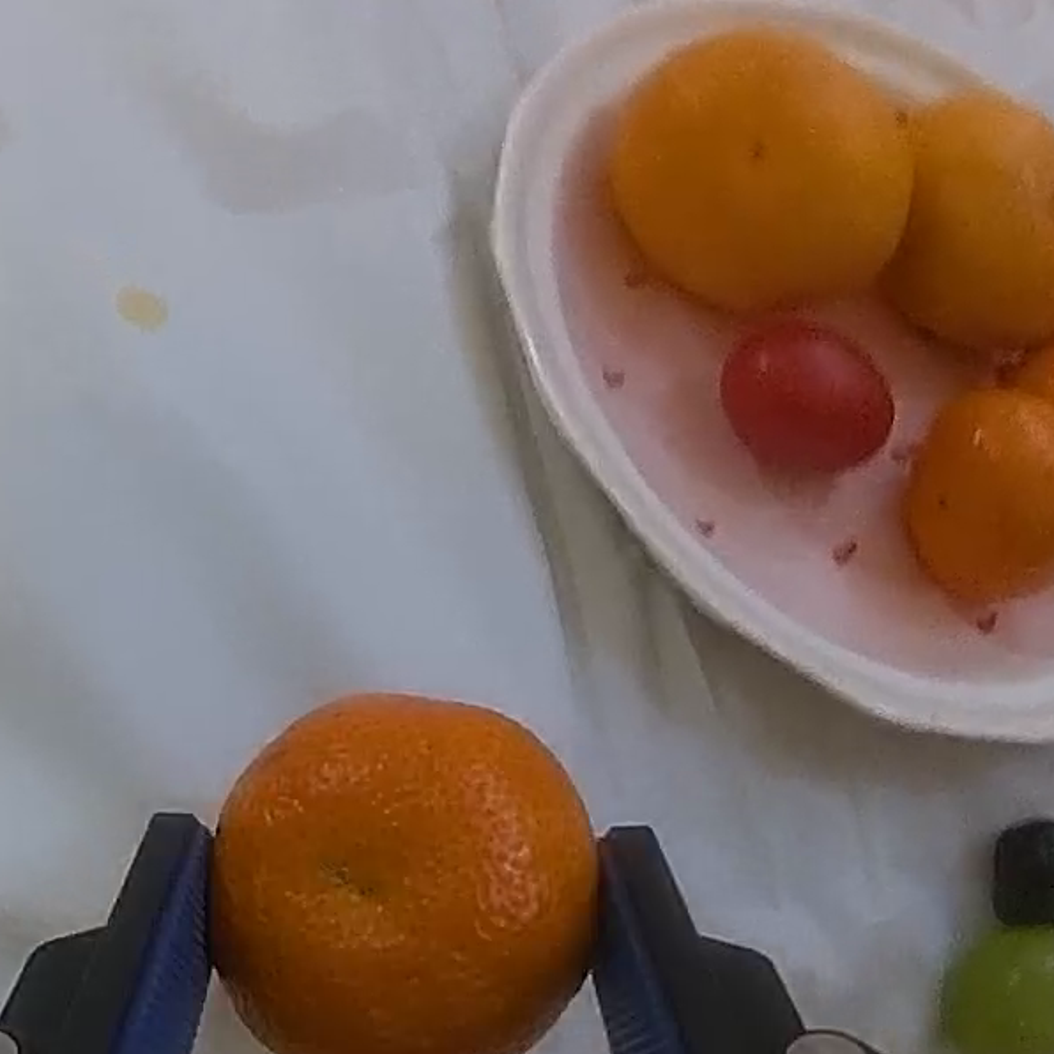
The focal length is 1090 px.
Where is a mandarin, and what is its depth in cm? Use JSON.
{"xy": [402, 888], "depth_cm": 10.7}
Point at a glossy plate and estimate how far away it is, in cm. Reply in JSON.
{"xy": [747, 611], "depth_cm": 18.3}
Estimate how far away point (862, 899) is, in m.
0.190
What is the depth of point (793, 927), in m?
0.186
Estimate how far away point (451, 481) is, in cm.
19.8
